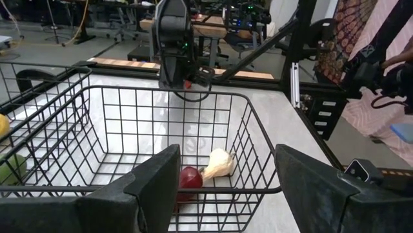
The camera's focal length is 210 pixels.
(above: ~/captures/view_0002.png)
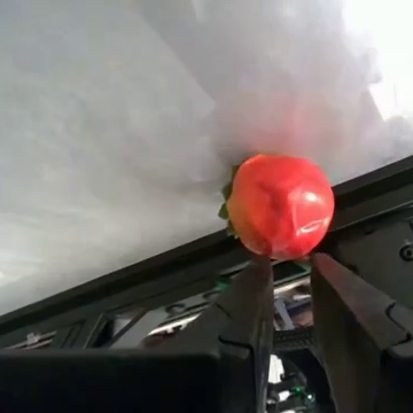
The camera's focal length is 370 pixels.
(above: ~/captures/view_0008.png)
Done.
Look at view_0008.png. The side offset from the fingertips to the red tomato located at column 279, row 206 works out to 0.4 centimeters to the left.
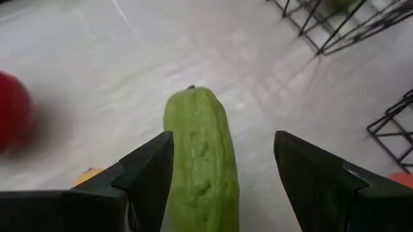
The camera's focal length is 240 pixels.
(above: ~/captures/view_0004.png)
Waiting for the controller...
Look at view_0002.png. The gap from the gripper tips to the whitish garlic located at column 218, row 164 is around 25.8 centimeters.
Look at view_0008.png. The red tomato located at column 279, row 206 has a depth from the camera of 10.3 centimeters.
